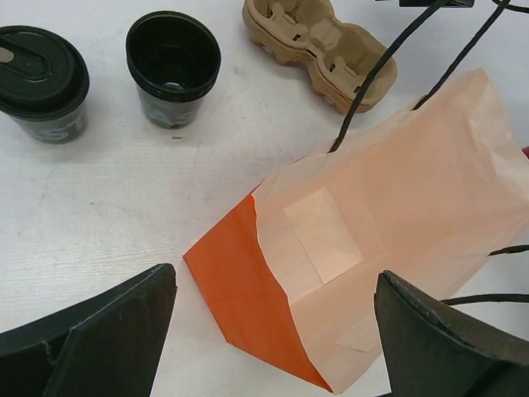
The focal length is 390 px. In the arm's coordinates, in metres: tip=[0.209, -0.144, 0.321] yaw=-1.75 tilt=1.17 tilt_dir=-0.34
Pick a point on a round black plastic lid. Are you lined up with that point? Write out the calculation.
Round black plastic lid: at (27, 69)
Where the gripper would land if lowered straight down: (191, 311)
Gap right in the picture ≈ -0.163 m
Gap up in the picture ≈ 0.195 m
Picture right, in the arm's axes = (cos(yaw), sin(yaw)) = (cos(-1.75), sin(-1.75)) = (-0.178, -0.984)
Picture up, in the arm's axes = (-sin(yaw), cos(yaw)) = (0.984, -0.178)
Move = gap right * picture right + gap up * picture up = -0.163 * (-0.178, -0.984) + 0.195 * (0.984, -0.178) = (0.221, 0.126) m
Target = tip + move = (0.209, -0.144) + (0.221, 0.126) = (0.430, -0.018) m
Length of the move = sqrt(0.221^2 + 0.126^2) = 0.254 m
Lined up (within 0.02 m)? 0.254 >= 0.02, so no
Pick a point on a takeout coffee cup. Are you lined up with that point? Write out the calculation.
Takeout coffee cup: at (173, 53)
Where the gripper would land if lowered straight down: (191, 311)
Gap right in the picture ≈ -0.046 m
Gap up in the picture ≈ 0.268 m
Picture right, in the arm's axes = (cos(yaw), sin(yaw)) = (cos(-1.75), sin(-1.75)) = (-0.178, -0.984)
Picture up, in the arm's axes = (-sin(yaw), cos(yaw)) = (0.984, -0.178)
Move = gap right * picture right + gap up * picture up = -0.046 * (-0.178, -0.984) + 0.268 * (0.984, -0.178) = (0.272, -0.002) m
Target = tip + move = (0.209, -0.144) + (0.272, -0.002) = (0.481, -0.146) m
Length of the move = sqrt(0.272^2 + (-0.002)^2) = 0.272 m
Lined up (within 0.02 m)? 0.272 >= 0.02, so no
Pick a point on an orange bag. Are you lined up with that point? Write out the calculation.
Orange bag: at (424, 192)
Where the gripper would land if lowered straight down: (191, 311)
Gap right in the picture ≈ 0.189 m
Gap up in the picture ≈ 0.106 m
Picture right, in the arm's axes = (cos(yaw), sin(yaw)) = (cos(-1.75), sin(-1.75)) = (-0.178, -0.984)
Picture up, in the arm's axes = (-sin(yaw), cos(yaw)) = (0.984, -0.178)
Move = gap right * picture right + gap up * picture up = 0.189 * (-0.178, -0.984) + 0.106 * (0.984, -0.178) = (0.071, -0.205) m
Target = tip + move = (0.209, -0.144) + (0.071, -0.205) = (0.280, -0.349) m
Length of the move = sqrt(0.071^2 + (-0.205)^2) = 0.217 m
Lined up (within 0.02 m)? 0.217 >= 0.02, so no
